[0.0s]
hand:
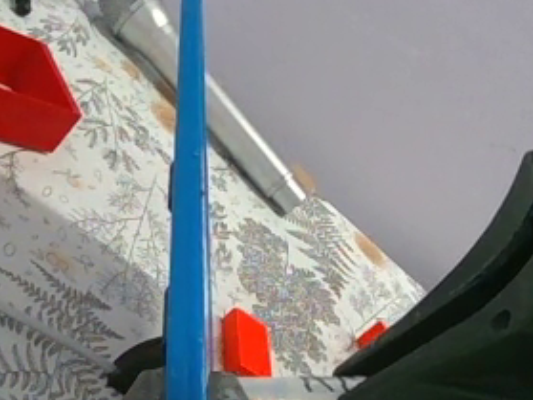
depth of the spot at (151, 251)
About 494 mm.

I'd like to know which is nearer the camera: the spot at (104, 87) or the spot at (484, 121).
The spot at (104, 87).

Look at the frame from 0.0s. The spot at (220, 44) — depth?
About 769 mm.

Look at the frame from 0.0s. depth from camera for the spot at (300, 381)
About 328 mm.

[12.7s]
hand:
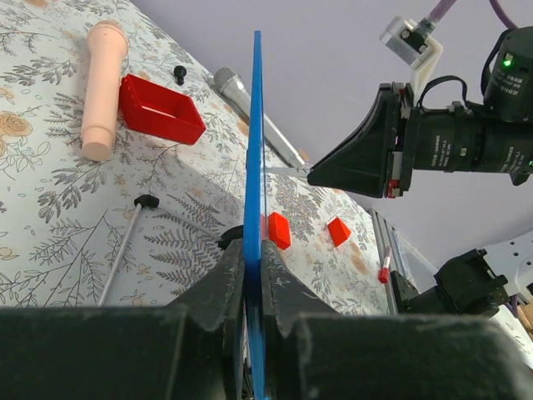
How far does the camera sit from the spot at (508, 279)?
About 492 mm.

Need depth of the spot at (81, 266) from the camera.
About 262 mm.

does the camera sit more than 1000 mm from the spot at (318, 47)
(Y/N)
N.

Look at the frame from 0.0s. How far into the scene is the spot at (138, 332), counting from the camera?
About 426 mm.

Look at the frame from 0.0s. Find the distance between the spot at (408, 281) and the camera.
About 798 mm.

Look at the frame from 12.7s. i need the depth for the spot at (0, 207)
About 248 mm.

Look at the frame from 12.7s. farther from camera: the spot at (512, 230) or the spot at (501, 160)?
The spot at (512, 230).

